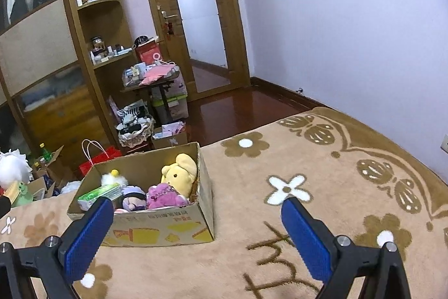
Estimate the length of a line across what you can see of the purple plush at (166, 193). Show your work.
Physical size ≈ 3.2 cm
Edges: (166, 183), (168, 206)
Apparent size = √((168 − 166)² + (206 − 183)²) = 23 px
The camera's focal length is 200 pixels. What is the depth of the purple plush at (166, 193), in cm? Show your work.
Distance = focal length × physical size / apparent size = 200 × 3.2 / 23 = 27.8 cm
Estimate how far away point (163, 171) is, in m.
0.368
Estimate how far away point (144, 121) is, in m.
1.357
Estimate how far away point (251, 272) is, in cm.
24.0
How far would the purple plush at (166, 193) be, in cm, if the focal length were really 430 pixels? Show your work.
Distance = focal length × physical size / apparent size = 430 × 3.2 / 23 = 59.8 cm
